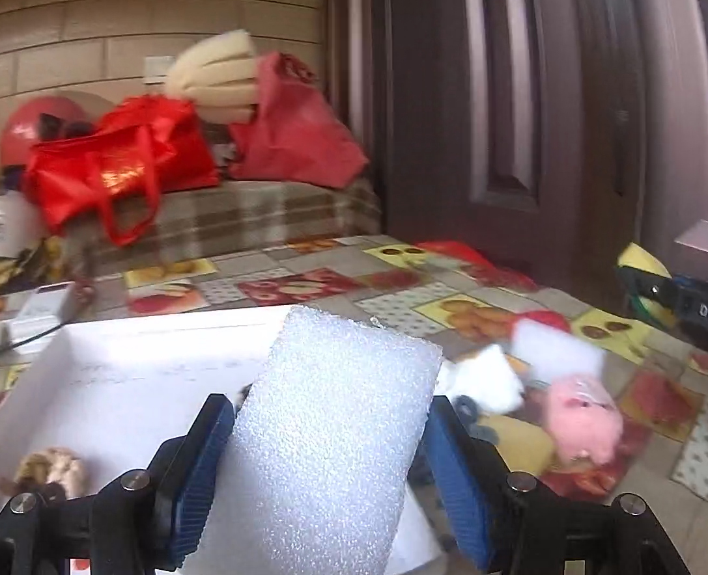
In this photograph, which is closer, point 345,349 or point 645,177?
point 345,349

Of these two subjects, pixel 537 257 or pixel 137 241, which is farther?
pixel 537 257

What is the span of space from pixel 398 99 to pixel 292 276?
60.0 centimetres

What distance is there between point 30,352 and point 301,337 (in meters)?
0.419

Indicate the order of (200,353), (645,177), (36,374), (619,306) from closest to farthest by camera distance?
(36,374) → (200,353) → (645,177) → (619,306)

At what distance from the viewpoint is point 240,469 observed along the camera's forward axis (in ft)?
0.309

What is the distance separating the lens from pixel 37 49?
0.697 meters

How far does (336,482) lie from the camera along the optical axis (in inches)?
3.68

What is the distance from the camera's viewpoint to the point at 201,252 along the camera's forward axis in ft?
2.668

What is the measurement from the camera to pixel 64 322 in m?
0.376

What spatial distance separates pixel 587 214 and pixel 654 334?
0.271 metres

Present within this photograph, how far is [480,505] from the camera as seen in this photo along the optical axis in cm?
7.1

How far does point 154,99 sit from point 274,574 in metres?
0.928

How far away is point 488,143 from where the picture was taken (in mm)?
925

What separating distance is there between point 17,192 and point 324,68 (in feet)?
3.059

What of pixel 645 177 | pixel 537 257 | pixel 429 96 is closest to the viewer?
pixel 645 177

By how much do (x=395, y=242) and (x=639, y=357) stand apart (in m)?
0.552

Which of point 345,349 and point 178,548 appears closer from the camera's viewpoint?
point 178,548

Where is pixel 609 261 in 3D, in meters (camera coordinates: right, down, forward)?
(0.441, -0.051, 0.592)

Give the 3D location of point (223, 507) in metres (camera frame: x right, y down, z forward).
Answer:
(-0.033, 0.056, 0.088)

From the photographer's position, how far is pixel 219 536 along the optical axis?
0.083m

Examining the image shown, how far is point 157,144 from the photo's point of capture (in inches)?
27.36

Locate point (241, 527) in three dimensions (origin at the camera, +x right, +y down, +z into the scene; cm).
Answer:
(-2.8, 6.0, 8.5)
